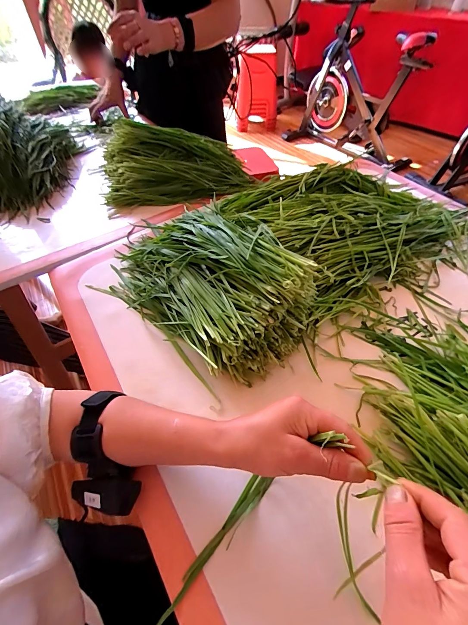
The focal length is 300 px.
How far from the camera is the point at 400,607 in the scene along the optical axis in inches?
6.07

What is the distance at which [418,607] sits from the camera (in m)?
0.151

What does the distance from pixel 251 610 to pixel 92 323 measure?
385 mm

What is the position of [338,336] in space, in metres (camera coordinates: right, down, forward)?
(0.149, 0.034, 0.429)

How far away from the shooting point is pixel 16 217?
0.620 metres

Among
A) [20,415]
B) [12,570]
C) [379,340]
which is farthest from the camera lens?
[379,340]

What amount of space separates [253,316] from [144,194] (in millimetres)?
436

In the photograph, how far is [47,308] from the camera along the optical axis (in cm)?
144.6

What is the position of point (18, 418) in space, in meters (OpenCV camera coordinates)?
(-0.192, 0.094, 0.267)

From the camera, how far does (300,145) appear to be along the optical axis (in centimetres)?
245.4

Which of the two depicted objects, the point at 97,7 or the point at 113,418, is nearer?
the point at 113,418

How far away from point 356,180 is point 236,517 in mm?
585

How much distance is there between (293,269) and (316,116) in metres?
2.647

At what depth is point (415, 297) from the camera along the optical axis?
0.474 m

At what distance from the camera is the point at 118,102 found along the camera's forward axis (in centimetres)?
91.0

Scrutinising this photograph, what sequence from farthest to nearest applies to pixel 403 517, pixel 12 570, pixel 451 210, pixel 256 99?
pixel 256 99 > pixel 451 210 > pixel 12 570 > pixel 403 517

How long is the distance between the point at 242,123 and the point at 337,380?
2.629 m

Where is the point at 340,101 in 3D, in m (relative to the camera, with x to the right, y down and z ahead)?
(0.813, -1.612, 2.295)

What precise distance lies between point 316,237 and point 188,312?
9.11 inches

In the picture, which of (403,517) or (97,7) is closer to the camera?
(403,517)

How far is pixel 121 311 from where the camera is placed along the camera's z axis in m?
0.465

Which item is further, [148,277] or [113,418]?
[148,277]

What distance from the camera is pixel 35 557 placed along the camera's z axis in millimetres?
236
